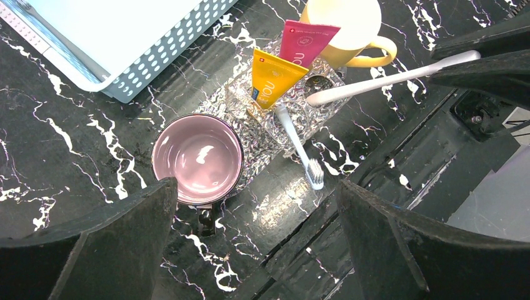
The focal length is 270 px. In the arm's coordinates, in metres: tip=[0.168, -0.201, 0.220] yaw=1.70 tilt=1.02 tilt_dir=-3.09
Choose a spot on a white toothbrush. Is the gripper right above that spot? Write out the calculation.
White toothbrush: pixel (314, 169)
Spot straight below the gripper: (237, 187)
Gap right in the picture ≈ 0.051 m
Gap up in the picture ≈ 0.013 m
Picture right, in the arm's axes = (cos(yaw), sin(yaw)) = (cos(1.70), sin(1.70)) = (-0.129, 0.992)
Picture up, in the arm's axes = (-sin(yaw), cos(yaw)) = (-0.992, -0.129)
Move = gap right * picture right + gap up * picture up = 0.051 * (-0.129, 0.992) + 0.013 * (-0.992, -0.129) = (-0.019, 0.049) m
New position = tip + move = (0.168, -0.201) + (-0.019, 0.049) = (0.149, -0.152) m
Distance to move = sqrt((-0.019)^2 + 0.049^2) = 0.053 m
Lined up (within 0.02 m)? 0.053 >= 0.02, so no
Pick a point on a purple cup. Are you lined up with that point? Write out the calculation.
Purple cup: pixel (197, 148)
Spot straight below the gripper: (237, 187)
Gap right in the picture ≈ -0.049 m
Gap up in the picture ≈ 0.045 m
Picture right, in the arm's axes = (cos(yaw), sin(yaw)) = (cos(1.70), sin(1.70)) = (-0.129, 0.992)
Picture up, in the arm's axes = (-sin(yaw), cos(yaw)) = (-0.992, -0.129)
Move = gap right * picture right + gap up * picture up = -0.049 * (-0.129, 0.992) + 0.045 * (-0.992, -0.129) = (-0.038, -0.054) m
New position = tip + move = (0.168, -0.201) + (-0.038, -0.054) = (0.130, -0.255) m
Distance to move = sqrt((-0.038)^2 + (-0.054)^2) = 0.066 m
Lined up (within 0.02 m)? 0.066 >= 0.02, so no
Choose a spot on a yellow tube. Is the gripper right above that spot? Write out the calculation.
Yellow tube: pixel (277, 73)
Spot straight below the gripper: (237, 187)
Gap right in the picture ≈ 0.025 m
Gap up in the picture ≈ 0.095 m
Picture right, in the arm's axes = (cos(yaw), sin(yaw)) = (cos(1.70), sin(1.70)) = (-0.129, 0.992)
Picture up, in the arm's axes = (-sin(yaw), cos(yaw)) = (-0.992, -0.129)
Move = gap right * picture right + gap up * picture up = 0.025 * (-0.129, 0.992) + 0.095 * (-0.992, -0.129) = (-0.097, 0.013) m
New position = tip + move = (0.168, -0.201) + (-0.097, 0.013) = (0.071, -0.188) m
Distance to move = sqrt((-0.097)^2 + 0.013^2) = 0.098 m
Lined up (within 0.02 m)? 0.098 >= 0.02, so no
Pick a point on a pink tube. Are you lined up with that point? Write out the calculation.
Pink tube: pixel (306, 37)
Spot straight below the gripper: (237, 187)
Gap right in the picture ≈ 0.051 m
Gap up in the picture ≈ 0.128 m
Picture right, in the arm's axes = (cos(yaw), sin(yaw)) = (cos(1.70), sin(1.70)) = (-0.129, 0.992)
Picture up, in the arm's axes = (-sin(yaw), cos(yaw)) = (-0.992, -0.129)
Move = gap right * picture right + gap up * picture up = 0.051 * (-0.129, 0.992) + 0.128 * (-0.992, -0.129) = (-0.134, 0.034) m
New position = tip + move = (0.168, -0.201) + (-0.134, 0.034) = (0.034, -0.167) m
Distance to move = sqrt((-0.134)^2 + 0.034^2) = 0.138 m
Lined up (within 0.02 m)? 0.138 >= 0.02, so no
